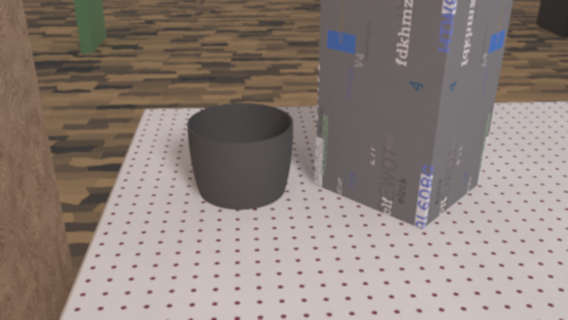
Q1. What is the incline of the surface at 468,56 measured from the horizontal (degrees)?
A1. Approx. 90°

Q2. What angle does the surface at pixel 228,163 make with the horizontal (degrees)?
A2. Approx. 88°

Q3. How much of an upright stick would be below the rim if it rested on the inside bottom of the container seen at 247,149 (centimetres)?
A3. Approx. 4 cm

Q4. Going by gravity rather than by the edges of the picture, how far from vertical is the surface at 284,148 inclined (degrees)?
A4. Approx. 2°

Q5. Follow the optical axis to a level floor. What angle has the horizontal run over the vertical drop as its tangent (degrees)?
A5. Approx. 64°

